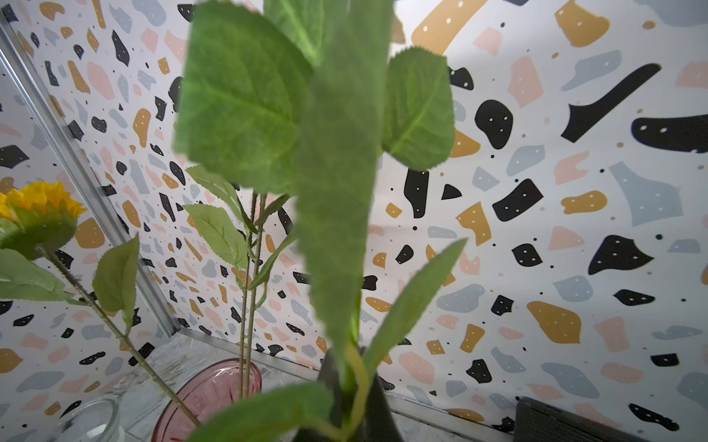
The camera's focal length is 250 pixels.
> What's the 3D distance the spot at 66,344 to the spot at 412,414 in cm? Use a full sentence.
The distance separating the spot at 66,344 and the spot at 412,414 is roughly 74.8 cm.
> Could you estimate how far the spot at 243,263 is from the camera in cm? Use a full sentence.
As far as I can tell, the spot at 243,263 is 28.3 cm from the camera.
> Depth order question: does the spot at 532,368 come after the spot at 412,414 going away from the camera?
no
